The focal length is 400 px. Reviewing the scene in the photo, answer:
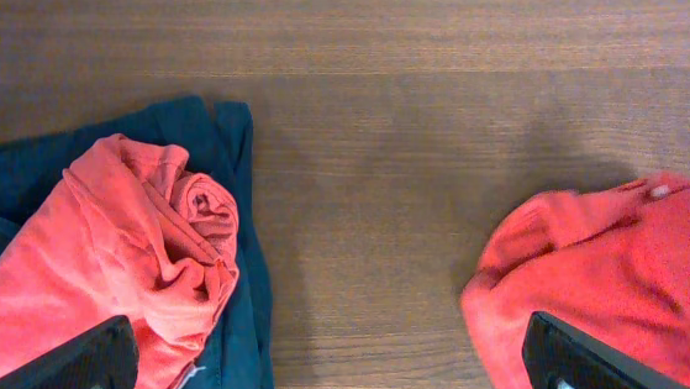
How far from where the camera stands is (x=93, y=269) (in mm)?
273

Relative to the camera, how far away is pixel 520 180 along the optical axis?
1.187 ft

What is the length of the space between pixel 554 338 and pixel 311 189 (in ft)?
0.954

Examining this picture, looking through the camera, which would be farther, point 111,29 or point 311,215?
point 111,29

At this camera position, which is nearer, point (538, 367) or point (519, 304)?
point (538, 367)

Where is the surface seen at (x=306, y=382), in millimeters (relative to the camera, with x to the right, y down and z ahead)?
(-31, 152, 322)

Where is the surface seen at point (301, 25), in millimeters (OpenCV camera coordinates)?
(-45, -173, 408)

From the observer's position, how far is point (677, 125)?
0.373 meters

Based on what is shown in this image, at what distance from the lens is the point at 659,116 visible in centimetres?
37.5

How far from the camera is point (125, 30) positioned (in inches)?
16.21

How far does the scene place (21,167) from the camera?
35.6 centimetres

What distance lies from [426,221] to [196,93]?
25.3 cm

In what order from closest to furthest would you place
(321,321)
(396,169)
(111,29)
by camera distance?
(321,321)
(396,169)
(111,29)

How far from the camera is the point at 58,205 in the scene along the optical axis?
0.277 m

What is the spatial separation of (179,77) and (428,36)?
0.830 ft

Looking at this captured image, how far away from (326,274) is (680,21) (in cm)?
42.4

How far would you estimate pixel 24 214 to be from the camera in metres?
0.340

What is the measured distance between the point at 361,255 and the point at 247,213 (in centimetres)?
10.4

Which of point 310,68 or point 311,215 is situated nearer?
point 311,215

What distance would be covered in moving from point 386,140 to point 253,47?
16.7 centimetres

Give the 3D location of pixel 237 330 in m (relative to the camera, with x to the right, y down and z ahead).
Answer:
(-0.077, 0.097, 0.285)

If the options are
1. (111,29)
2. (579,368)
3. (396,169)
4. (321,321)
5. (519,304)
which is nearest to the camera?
(579,368)

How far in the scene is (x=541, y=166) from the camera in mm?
365
